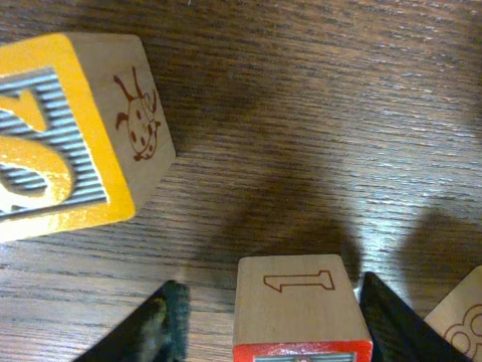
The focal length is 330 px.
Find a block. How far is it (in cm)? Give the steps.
Pixel: (56, 155)
Edge pixels: (34, 38), (69, 229)
Apparent span = sqrt((69 - 34)^2 + (229 - 38)^2) = 194 px
Actual span: about 3.0 cm
Depth = focal length * actual span / apparent span = 330 * 3.0 / 194 = 5.1 cm
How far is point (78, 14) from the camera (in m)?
0.070
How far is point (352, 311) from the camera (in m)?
0.075
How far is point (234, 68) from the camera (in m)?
0.075
